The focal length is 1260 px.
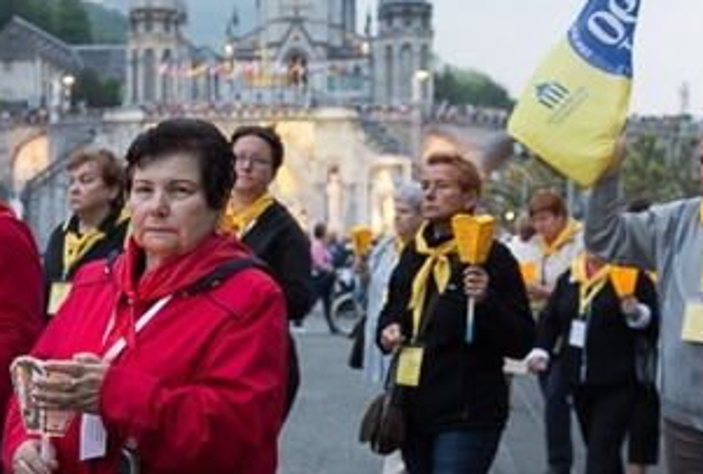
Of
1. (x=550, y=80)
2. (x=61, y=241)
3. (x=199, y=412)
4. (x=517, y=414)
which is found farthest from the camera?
(x=517, y=414)

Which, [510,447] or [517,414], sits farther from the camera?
[517,414]

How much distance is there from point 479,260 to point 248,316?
2254 millimetres

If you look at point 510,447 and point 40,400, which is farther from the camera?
point 510,447

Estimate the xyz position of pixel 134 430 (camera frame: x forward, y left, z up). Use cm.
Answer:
(232, 40, -36)

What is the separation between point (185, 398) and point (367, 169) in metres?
74.3

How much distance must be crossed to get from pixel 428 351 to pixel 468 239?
1.42 ft

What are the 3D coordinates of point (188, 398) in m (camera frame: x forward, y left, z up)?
(2.35, 0.31, -0.30)

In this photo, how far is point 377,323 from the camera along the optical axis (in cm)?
529

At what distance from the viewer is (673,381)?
15.0 ft

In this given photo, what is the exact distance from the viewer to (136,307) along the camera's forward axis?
2570mm

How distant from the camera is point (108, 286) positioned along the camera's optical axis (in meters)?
2.70

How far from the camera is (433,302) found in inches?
182

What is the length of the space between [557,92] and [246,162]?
138 centimetres

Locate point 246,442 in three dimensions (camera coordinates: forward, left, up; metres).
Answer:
(2.42, 0.20, -0.39)

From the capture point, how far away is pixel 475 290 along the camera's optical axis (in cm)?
449

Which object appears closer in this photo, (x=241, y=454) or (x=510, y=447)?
(x=241, y=454)

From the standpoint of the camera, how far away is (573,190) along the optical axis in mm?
30499

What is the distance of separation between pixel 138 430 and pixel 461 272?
8.11 ft

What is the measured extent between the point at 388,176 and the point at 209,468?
7306cm

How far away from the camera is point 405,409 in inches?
181

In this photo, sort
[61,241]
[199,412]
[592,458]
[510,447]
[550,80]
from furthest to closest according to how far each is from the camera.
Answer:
[510,447]
[592,458]
[61,241]
[550,80]
[199,412]

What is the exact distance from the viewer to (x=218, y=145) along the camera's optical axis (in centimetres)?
261
